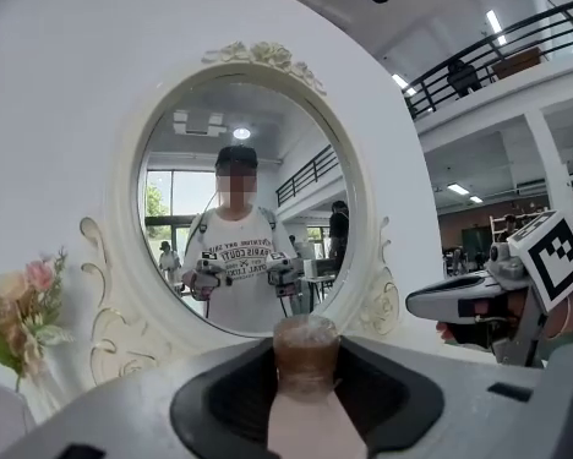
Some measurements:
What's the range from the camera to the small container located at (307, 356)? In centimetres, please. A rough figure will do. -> 8 centimetres
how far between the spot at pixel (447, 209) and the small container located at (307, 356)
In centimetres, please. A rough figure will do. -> 558 centimetres
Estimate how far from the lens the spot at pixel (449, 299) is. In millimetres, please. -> 137 millimetres
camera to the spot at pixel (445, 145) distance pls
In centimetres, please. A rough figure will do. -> 194 centimetres
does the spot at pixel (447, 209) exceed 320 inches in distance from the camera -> No
